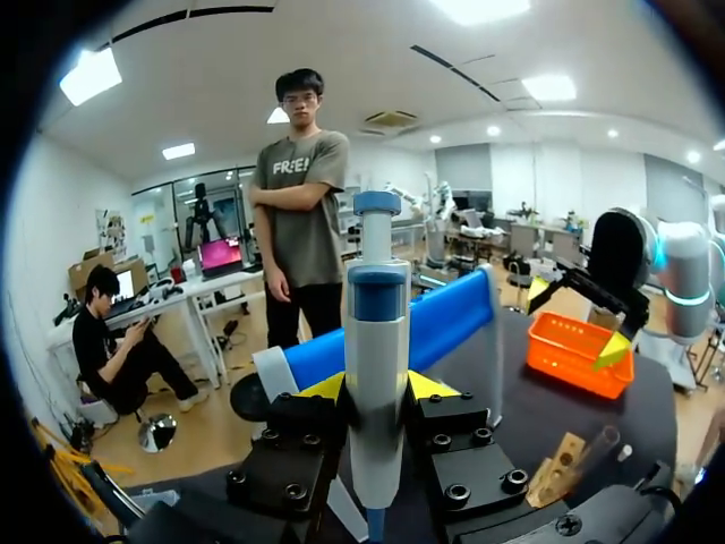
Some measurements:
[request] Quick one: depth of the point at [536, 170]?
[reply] 3.79 m
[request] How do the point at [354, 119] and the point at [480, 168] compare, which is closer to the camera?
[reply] the point at [354, 119]
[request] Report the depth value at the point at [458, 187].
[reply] 5.64 m
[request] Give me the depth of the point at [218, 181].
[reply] 4.24 m
